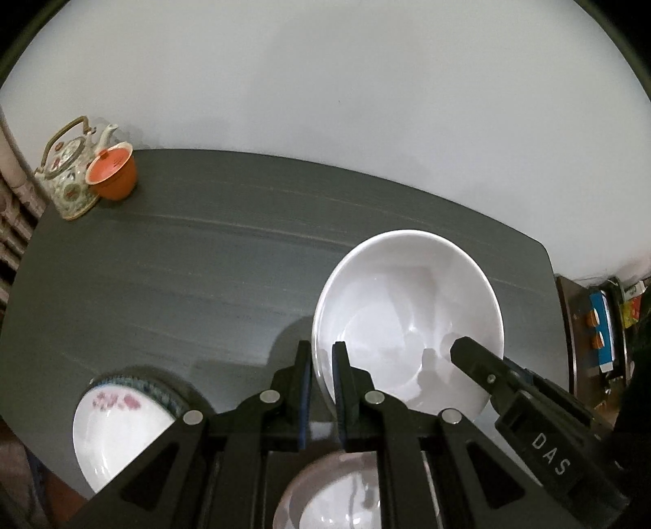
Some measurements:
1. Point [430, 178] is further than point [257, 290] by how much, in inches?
4.1 inches.
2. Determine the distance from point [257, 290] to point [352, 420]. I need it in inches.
8.8 inches.
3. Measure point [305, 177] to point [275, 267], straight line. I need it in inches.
6.4 inches.
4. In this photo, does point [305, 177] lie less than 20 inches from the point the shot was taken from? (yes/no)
Yes.
